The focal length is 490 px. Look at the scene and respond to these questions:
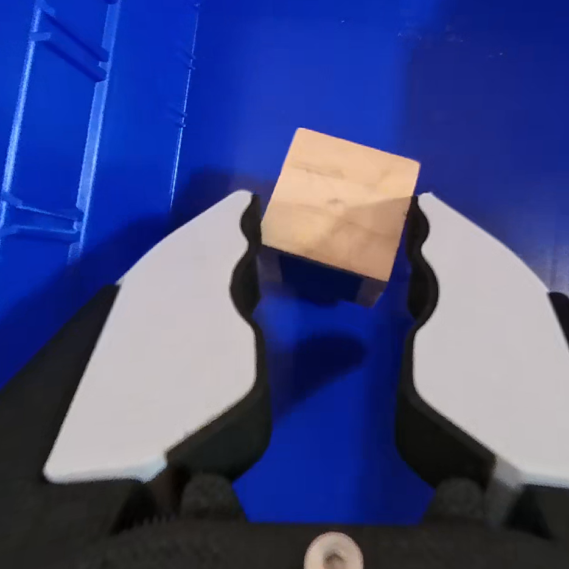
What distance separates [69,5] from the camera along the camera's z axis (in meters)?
0.125

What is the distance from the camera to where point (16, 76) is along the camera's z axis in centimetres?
11.5

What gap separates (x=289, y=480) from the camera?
0.188 m

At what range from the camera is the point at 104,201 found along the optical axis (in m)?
0.150

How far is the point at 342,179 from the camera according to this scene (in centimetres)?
13.6

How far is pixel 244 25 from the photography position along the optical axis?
18.4 cm

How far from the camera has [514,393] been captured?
73 millimetres

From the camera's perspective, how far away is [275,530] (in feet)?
0.188
